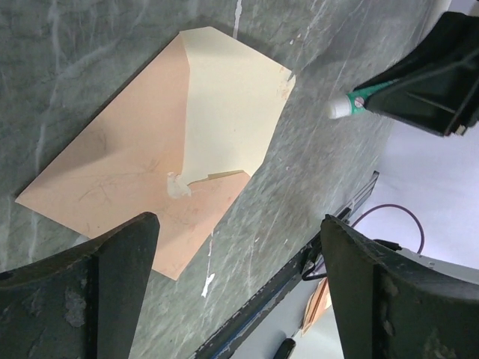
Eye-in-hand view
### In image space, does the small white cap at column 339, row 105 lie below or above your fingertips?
In the shot, the small white cap at column 339, row 105 is above the fingertips.

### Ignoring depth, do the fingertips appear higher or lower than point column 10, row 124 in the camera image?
In the camera image, the fingertips appear lower than point column 10, row 124.

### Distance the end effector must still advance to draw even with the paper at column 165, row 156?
Close to 5.7 centimeters.

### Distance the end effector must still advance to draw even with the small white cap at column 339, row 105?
Close to 14.8 centimeters.

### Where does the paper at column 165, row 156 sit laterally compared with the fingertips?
Approximately 4.8 centimeters to the left.

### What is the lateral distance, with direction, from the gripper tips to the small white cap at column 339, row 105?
8.1 centimeters to the right, more or less.

